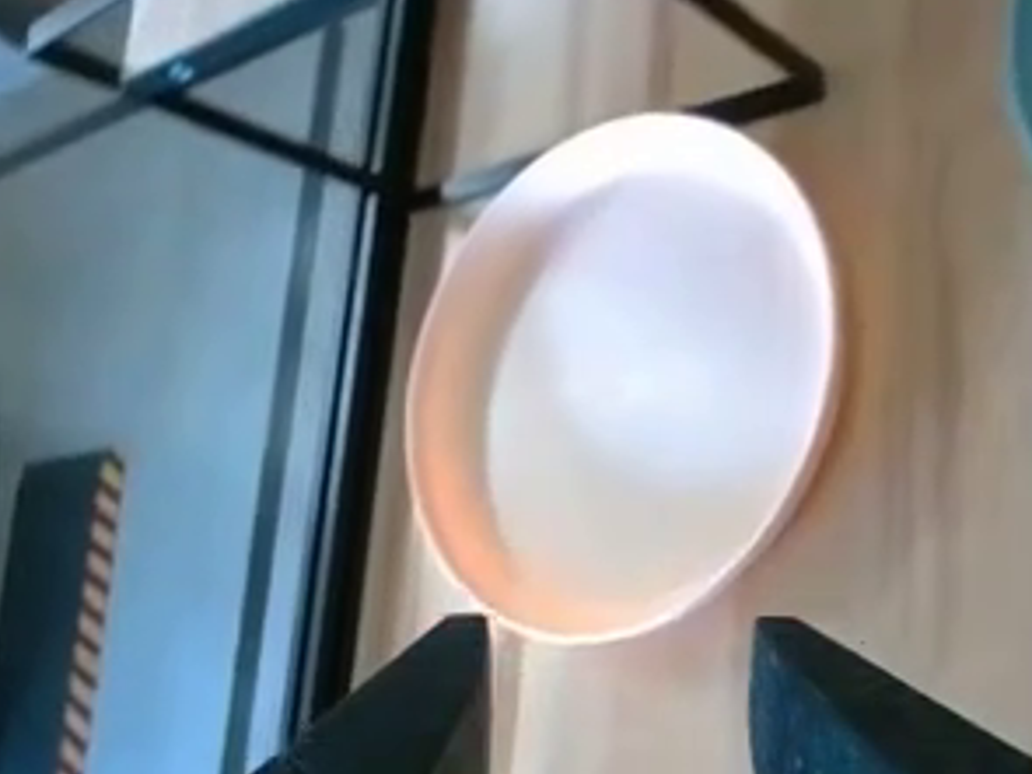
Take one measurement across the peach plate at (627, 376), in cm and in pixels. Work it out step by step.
True span: about 18.5 cm
Opposite edges: (622, 120), (622, 639)
Apparent span = 639 - 120 = 519 px
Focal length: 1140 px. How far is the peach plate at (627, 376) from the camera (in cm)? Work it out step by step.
Distance = focal length * true span / apparent span = 1140 * 18.5 / 519 = 40.6 cm
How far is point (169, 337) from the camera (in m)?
2.446
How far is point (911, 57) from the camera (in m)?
0.358
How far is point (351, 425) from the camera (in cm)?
49.3
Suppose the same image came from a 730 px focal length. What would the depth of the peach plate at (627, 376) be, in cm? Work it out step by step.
Distance = focal length * true span / apparent span = 730 * 18.5 / 519 = 26.0 cm
